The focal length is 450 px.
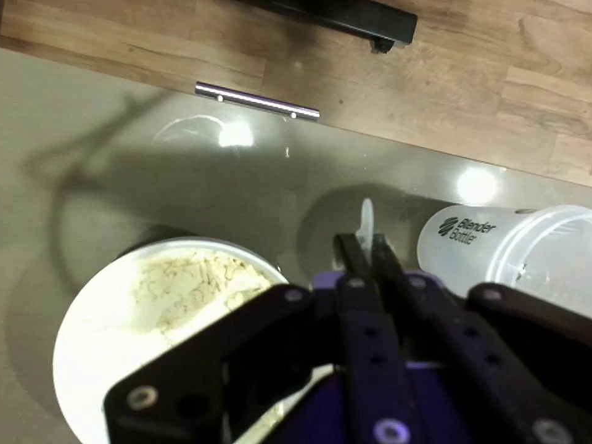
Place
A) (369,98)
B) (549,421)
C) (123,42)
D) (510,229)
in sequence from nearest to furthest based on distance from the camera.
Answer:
(549,421), (510,229), (123,42), (369,98)

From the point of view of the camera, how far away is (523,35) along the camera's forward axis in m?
1.346

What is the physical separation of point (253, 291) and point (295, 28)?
1.084 metres

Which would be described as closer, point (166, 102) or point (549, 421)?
point (549, 421)

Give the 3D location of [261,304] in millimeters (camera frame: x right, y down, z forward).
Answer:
(-9, 21, 117)

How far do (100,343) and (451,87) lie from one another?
128.5 centimetres

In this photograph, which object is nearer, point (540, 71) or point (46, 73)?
point (46, 73)

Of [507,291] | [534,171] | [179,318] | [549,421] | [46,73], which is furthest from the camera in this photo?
[534,171]

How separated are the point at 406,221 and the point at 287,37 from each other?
0.991m

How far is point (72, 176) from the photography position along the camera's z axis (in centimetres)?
32.1

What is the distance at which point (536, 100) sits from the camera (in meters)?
1.386

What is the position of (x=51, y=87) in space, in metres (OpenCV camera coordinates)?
(-0.170, -0.094, 0.311)

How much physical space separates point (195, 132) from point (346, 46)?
3.385 feet

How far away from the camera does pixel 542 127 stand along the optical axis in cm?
140.3

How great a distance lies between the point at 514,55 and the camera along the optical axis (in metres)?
1.349

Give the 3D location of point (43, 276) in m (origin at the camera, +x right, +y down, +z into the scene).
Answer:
(-0.185, 0.040, 0.327)

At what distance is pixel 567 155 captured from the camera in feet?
4.700

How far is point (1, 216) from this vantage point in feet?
1.037

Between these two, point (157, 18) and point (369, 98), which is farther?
point (369, 98)

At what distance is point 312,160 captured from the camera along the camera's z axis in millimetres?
349

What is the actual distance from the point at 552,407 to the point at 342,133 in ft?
0.959

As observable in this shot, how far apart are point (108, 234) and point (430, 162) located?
25.5cm

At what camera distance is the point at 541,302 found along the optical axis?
0.120 metres
